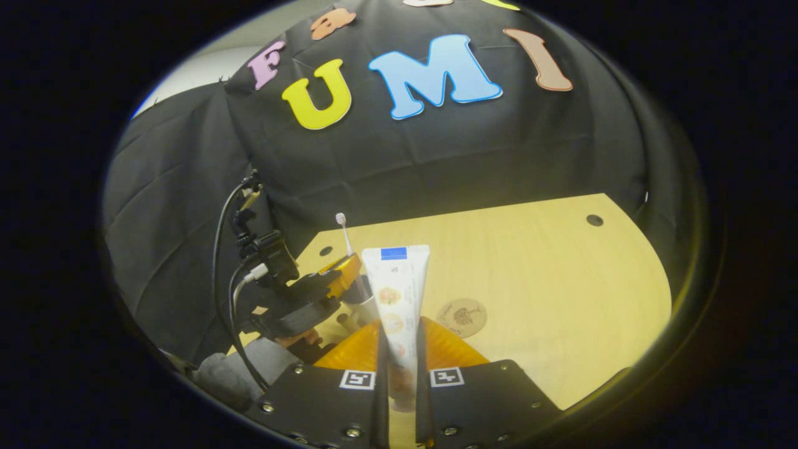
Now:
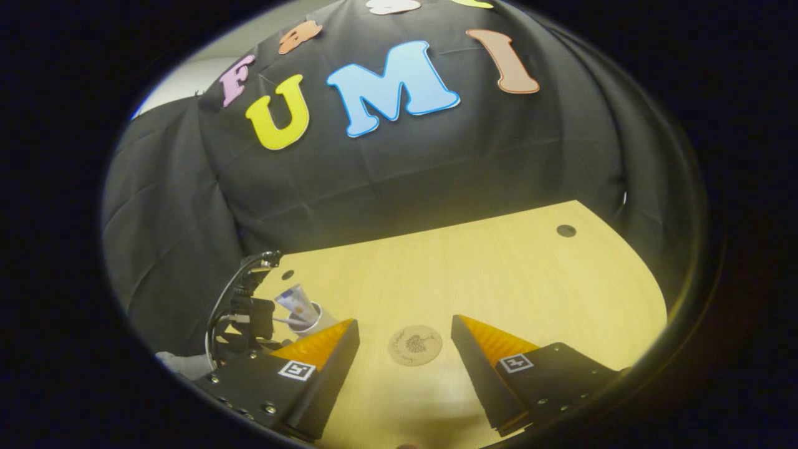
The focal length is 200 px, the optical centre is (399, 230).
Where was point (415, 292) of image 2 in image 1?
[460, 268]
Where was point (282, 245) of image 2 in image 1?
[317, 222]
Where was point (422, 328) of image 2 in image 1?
[468, 301]
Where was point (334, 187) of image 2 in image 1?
[376, 167]
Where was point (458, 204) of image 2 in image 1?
[497, 189]
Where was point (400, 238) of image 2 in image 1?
[441, 218]
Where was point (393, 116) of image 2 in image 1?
[438, 102]
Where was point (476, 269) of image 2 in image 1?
[516, 249]
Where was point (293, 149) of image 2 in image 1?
[333, 130]
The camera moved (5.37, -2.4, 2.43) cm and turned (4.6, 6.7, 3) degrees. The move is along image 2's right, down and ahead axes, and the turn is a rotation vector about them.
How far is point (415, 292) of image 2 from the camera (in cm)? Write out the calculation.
Same point in image 1: (460, 268)
Lens distortion: too large to triangulate
Depth ≈ 37.8 cm
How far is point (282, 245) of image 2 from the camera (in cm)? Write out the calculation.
Same point in image 1: (317, 222)
Lens distortion: too large to triangulate
Depth ≈ 82.0 cm
